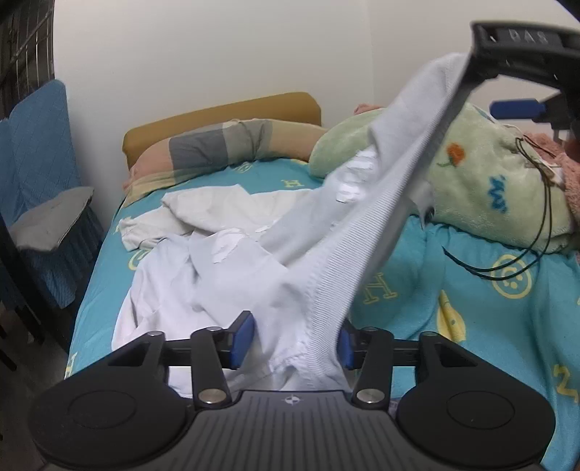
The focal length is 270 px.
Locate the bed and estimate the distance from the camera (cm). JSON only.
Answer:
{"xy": [489, 326], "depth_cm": 23.1}

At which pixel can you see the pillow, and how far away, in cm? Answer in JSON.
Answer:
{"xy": [218, 149], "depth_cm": 70.9}

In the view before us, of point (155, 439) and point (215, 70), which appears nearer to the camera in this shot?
point (155, 439)

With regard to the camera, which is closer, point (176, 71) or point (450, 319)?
point (450, 319)

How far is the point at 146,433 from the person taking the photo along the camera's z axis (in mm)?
42

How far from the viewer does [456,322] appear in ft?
0.771

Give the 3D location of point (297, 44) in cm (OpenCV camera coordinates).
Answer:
(2.1, -94.8, 96.4)

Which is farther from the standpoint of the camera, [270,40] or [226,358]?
[270,40]

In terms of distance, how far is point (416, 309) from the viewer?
257 mm

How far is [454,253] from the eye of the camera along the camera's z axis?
1.233 feet

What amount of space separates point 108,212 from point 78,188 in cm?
31.5

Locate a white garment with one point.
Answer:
(232,261)

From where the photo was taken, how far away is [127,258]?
1.312 feet

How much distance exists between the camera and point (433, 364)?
71 millimetres

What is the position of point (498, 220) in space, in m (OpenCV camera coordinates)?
(0.328, -0.052, 0.339)

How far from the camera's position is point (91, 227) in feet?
2.733

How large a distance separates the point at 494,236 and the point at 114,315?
1.901ft

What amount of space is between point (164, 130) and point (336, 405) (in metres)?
1.091

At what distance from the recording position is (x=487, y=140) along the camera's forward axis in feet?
1.190

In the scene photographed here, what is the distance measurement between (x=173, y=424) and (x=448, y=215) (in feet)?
1.553
